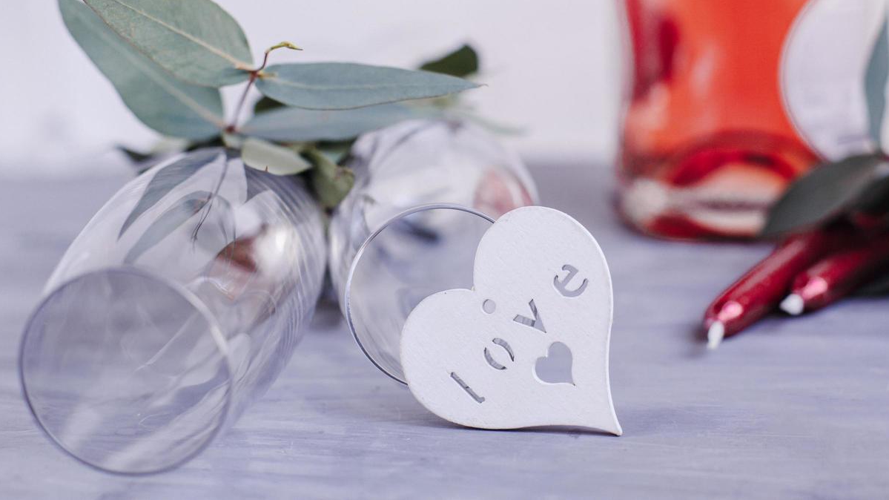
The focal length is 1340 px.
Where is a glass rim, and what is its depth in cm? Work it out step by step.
Position in the image: (213, 337)
Edges: (22, 337), (233, 388)
Apparent size = sqrt((233 - 22)**2 + (388 - 337)**2) = 217 px
True size ~ 5.3 cm
Distance from the camera = focal length * true size / apparent size = 1340 * 5.3 / 217 = 32.7 cm
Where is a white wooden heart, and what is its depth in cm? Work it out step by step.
Position in the image: (520, 331)
Edges: (457, 423), (587, 231)
Apparent size = sqrt((587 - 457)**2 + (423 - 231)**2) = 232 px
True size ~ 6.6 cm
Distance from the camera = focal length * true size / apparent size = 1340 * 6.6 / 232 = 38.1 cm
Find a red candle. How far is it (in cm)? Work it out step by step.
Position in the image: (767, 283)
Edges: (706, 333), (844, 225)
Apparent size = sqrt((844 - 706)**2 + (333 - 225)**2) = 175 px
True size ~ 6.3 cm
Distance from the camera = focal length * true size / apparent size = 1340 * 6.3 / 175 = 48.2 cm
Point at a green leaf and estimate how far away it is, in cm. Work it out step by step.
Position in the image: (352, 84)
Edges: (256, 83), (477, 84)
Apparent size = sqrt((477 - 256)**2 + (84 - 83)**2) = 221 px
True size ~ 7.0 cm
Distance from the camera = focal length * true size / apparent size = 1340 * 7.0 / 221 = 42.4 cm
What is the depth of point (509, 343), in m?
0.379
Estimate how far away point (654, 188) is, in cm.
61.4
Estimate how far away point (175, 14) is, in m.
0.407
